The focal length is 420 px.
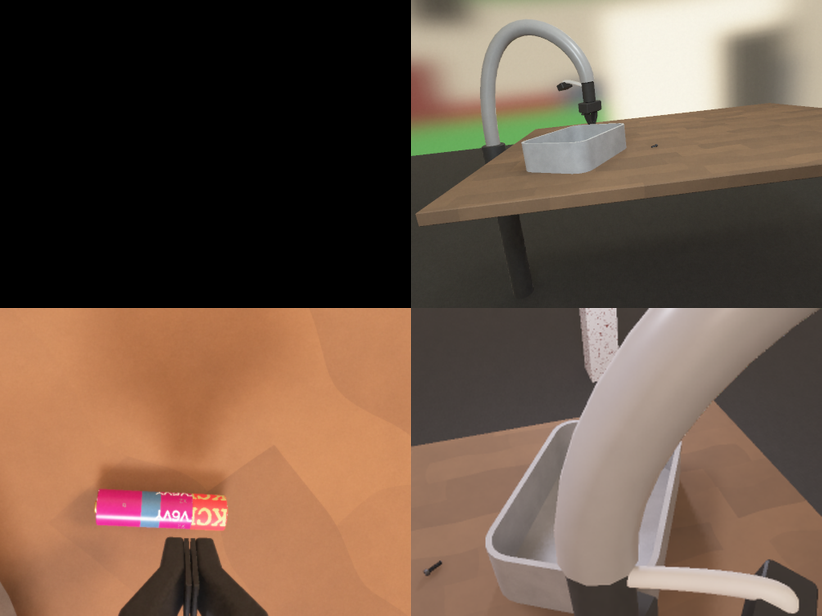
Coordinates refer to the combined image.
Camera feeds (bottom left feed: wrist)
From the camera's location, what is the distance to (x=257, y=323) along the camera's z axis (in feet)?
0.66

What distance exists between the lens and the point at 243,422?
0.21 metres

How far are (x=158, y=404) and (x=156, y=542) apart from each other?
77mm

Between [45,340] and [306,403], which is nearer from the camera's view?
[45,340]

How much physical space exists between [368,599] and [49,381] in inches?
8.76

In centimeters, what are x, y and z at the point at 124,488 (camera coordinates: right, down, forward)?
(-4.2, 1.4, 21.7)

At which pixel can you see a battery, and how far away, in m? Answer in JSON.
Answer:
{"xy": [160, 510], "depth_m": 0.204}

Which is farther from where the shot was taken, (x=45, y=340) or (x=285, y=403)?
(x=285, y=403)

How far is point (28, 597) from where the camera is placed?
0.751 ft

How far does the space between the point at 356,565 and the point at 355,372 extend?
114 mm

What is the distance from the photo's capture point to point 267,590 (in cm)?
24.9

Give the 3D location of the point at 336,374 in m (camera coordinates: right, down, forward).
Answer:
(0.066, -0.044, 0.213)

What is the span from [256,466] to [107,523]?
0.272ft

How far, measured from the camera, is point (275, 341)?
20.4cm

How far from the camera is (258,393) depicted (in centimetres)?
21.0

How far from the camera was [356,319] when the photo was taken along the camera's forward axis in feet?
0.68

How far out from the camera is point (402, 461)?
234mm
